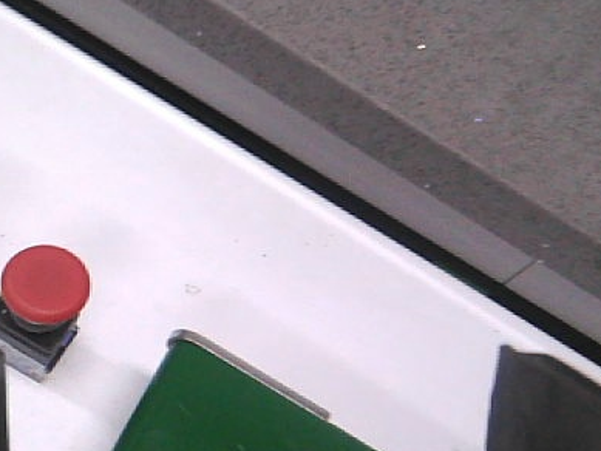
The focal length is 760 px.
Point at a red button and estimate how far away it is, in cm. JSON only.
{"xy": [45, 281], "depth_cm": 33.4}
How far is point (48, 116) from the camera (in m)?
0.475
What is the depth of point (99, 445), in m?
0.374
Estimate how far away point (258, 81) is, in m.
0.468
